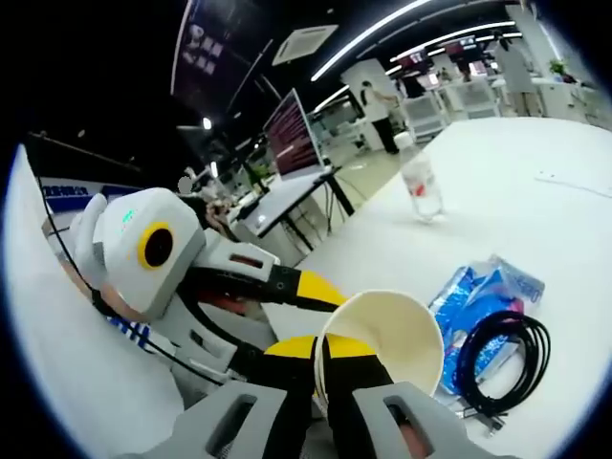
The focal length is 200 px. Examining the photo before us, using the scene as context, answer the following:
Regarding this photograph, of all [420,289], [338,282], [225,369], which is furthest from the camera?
[338,282]

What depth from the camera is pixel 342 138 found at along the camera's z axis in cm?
420.0

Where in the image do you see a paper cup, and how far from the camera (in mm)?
(382, 338), 117 mm

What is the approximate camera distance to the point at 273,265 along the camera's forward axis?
0.485 ft

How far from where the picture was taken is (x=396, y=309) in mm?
105

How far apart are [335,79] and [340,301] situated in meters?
5.271

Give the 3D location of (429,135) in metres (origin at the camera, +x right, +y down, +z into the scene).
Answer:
(1.489, -1.345, 2.078)

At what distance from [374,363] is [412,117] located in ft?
9.271

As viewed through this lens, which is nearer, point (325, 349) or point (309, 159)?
point (325, 349)

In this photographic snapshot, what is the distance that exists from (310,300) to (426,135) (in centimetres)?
281.1

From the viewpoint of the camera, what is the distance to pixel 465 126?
0.624 metres

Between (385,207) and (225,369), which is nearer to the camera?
(225,369)

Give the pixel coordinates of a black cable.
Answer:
(502, 359)

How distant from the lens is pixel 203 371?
0.093m

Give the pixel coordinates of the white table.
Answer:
(535, 152)

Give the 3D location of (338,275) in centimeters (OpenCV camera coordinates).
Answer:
(4.8, 7.5, 40.0)

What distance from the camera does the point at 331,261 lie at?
1.497 ft

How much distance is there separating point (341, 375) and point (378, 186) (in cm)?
261.1

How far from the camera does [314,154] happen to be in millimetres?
504

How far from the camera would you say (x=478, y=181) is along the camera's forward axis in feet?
1.137
